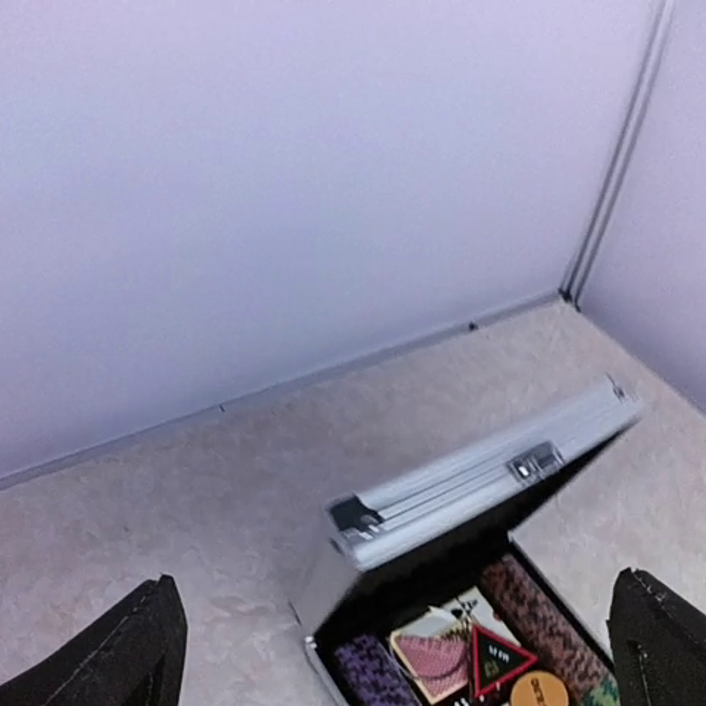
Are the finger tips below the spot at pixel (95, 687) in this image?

No.

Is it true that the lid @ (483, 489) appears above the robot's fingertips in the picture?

Yes.

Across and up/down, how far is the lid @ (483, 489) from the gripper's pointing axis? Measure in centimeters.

Go 4.2cm right and 6.6cm down.

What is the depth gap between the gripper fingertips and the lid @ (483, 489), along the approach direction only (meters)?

I'd say 0.113m.

